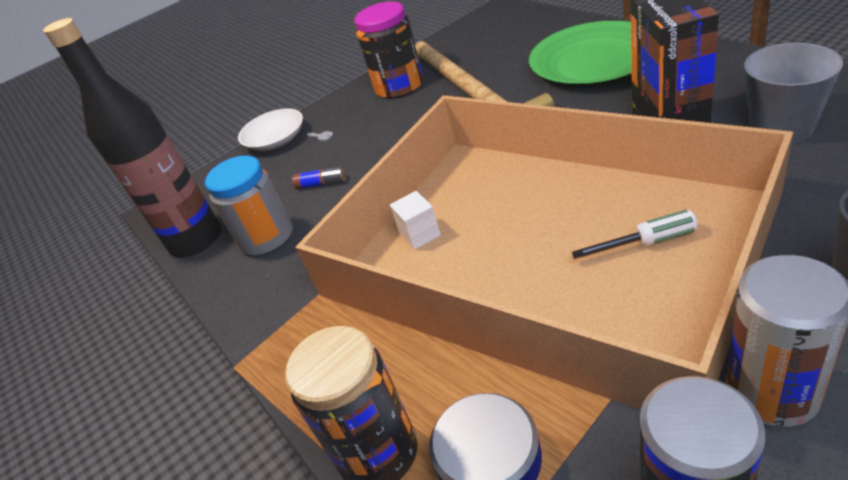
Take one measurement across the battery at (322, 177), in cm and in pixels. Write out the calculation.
Real span ≈ 7.4 cm
Endpoints: (293, 182), (344, 174)
Apparent span = √((344 - 293)² + (182 - 174)²) = 52 px
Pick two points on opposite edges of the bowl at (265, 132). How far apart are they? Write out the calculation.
Real span ≈ 10.0 cm
Endpoints: (240, 141), (301, 120)
Apparent span = √((301 - 240)² + (141 - 120)²) = 65 px
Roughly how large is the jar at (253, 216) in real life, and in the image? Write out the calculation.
Real span ≈ 12.2 cm
Endpoints: (226, 160), (271, 251)
Apparent span = √((271 - 226)² + (251 - 160)²) = 102 px
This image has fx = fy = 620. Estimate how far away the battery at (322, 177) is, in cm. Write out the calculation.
Distance = focal length · real span / apparent span = 620 · 7.4 / 52 = 88.2 cm
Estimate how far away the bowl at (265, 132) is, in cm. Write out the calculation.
Distance = focal length · real span / apparent span = 620 · 10.0 / 65 = 95.4 cm
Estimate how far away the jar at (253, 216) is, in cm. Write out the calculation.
Distance = focal length · real span / apparent span = 620 · 12.2 / 102 = 74.2 cm
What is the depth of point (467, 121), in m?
0.803
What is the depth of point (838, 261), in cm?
48.5
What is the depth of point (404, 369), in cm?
58.5
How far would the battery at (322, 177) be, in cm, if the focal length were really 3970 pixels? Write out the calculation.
Distance = focal length · real span / apparent span = 3970 · 7.4 / 52 = 565.0 cm
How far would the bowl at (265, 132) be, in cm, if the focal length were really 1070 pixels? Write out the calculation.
Distance = focal length · real span / apparent span = 1070 · 10.0 / 65 = 164.6 cm
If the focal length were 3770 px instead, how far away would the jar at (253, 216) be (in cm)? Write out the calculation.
Distance = focal length · real span / apparent span = 3770 · 12.2 / 102 = 450.9 cm
